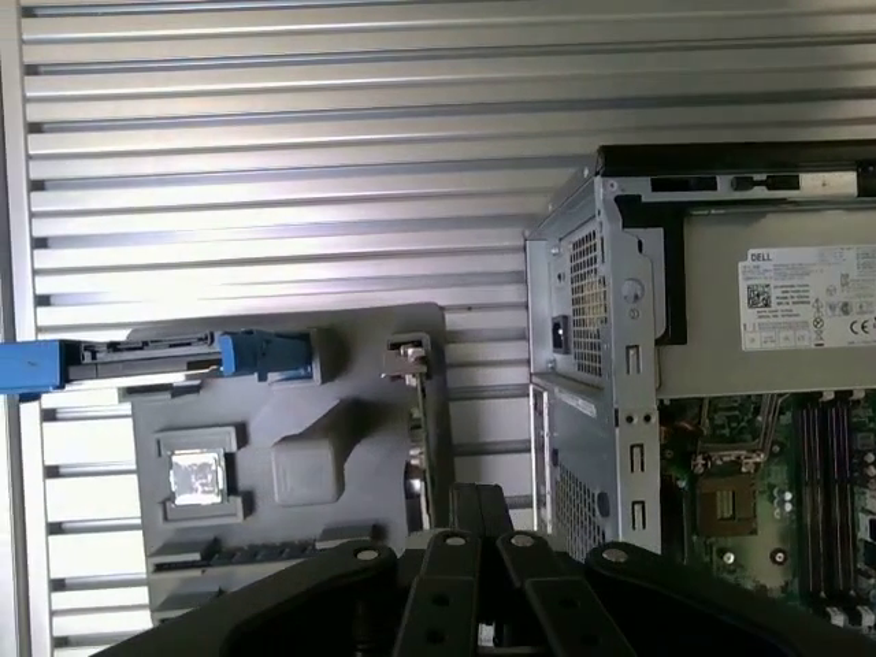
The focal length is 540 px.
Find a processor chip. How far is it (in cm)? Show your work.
Pixel: (196, 468)
Opposite edges: (170, 479), (224, 476)
Apparent size = sqrt((224 - 170)^2 + (479 - 476)^2) = 54 px
Actual size: about 3.6 cm
Distance = focal length * actual size / apparent size = 540 * 3.6 / 54 = 36.0 cm
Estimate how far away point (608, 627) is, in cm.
7.9
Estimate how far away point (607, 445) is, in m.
0.219
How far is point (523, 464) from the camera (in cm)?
37.9
